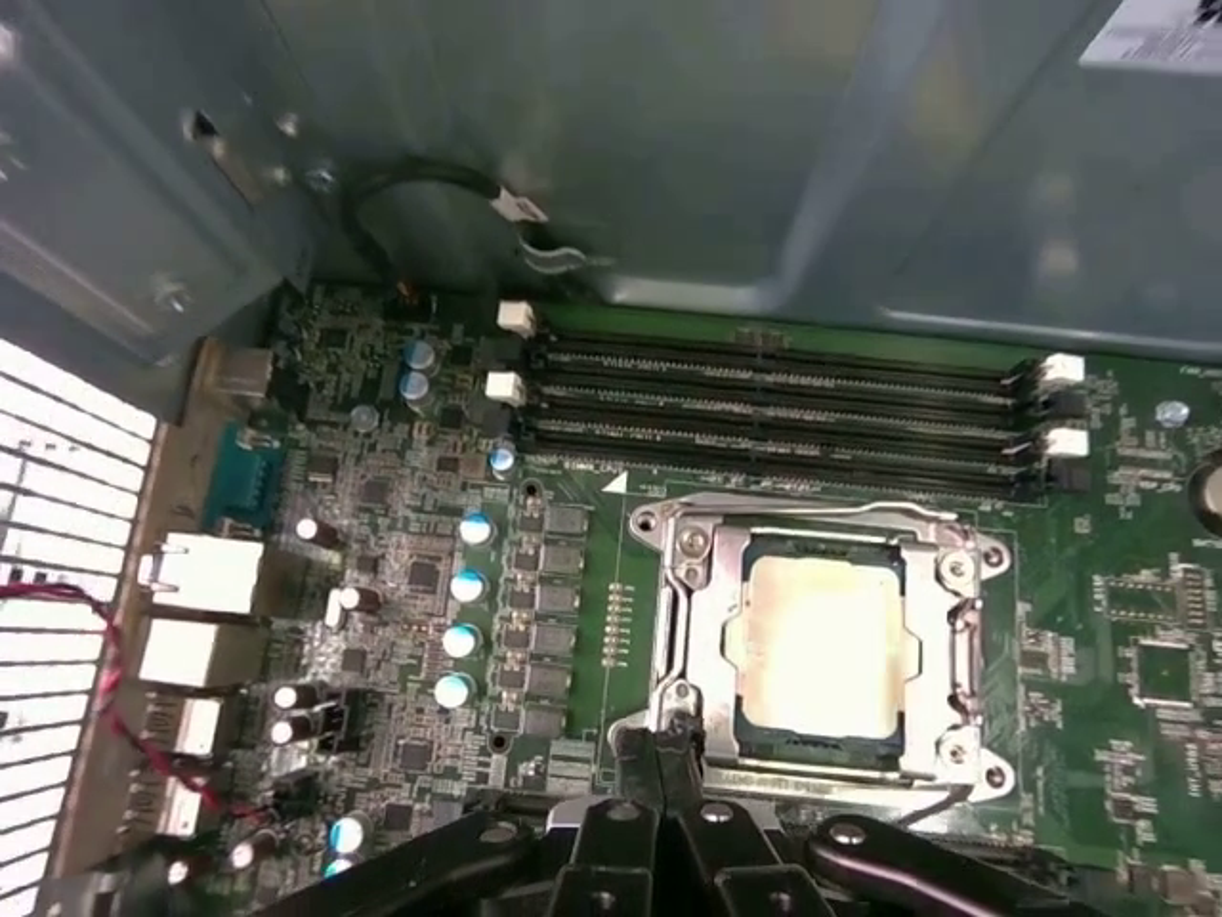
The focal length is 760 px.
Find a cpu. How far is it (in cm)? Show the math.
Pixel: (821, 646)
Edges: (724, 637), (906, 655)
Size in the image = sqrt((906 - 724)^2 + (655 - 637)^2) = 183 px
Real size: about 4.7 cm
Depth = focal length * real size / size in the image = 760 * 4.7 / 183 = 19.5 cm
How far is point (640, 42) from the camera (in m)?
0.132
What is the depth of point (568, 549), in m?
0.199
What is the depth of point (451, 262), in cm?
20.7
